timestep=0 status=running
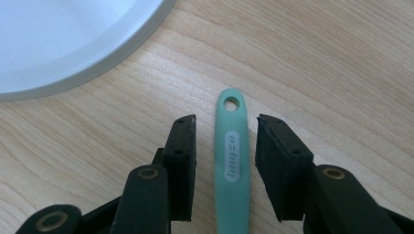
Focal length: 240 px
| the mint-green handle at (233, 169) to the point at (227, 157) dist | 0.6 cm |
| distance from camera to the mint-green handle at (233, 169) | 11.8 cm |
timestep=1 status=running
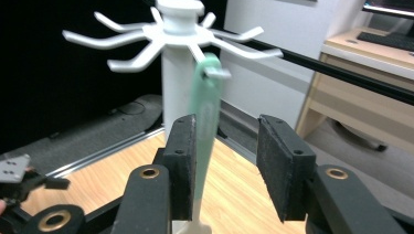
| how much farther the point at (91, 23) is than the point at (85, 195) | 72.4 cm |
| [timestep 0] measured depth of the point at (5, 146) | 13.0 cm |
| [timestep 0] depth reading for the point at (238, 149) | 12.0 cm |
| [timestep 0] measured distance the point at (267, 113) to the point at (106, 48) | 9.2 cm |
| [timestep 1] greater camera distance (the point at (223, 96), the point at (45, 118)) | the point at (223, 96) |
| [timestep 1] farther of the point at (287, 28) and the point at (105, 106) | the point at (105, 106) |
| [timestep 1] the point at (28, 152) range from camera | 138.7 cm |
